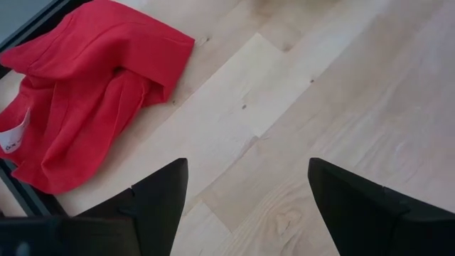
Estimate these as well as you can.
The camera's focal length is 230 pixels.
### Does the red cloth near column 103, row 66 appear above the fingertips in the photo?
Yes.

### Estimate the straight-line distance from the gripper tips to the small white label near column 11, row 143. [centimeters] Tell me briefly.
Close to 28.2 cm.

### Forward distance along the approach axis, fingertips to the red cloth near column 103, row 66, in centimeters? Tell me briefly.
Estimated 15.9 cm.

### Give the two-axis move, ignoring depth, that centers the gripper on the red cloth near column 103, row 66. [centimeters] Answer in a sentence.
Adjust 14.7 cm left and 3.6 cm up.

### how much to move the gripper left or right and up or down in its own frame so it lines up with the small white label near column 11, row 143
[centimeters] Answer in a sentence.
The gripper should go 24.7 cm left and 4.2 cm down.

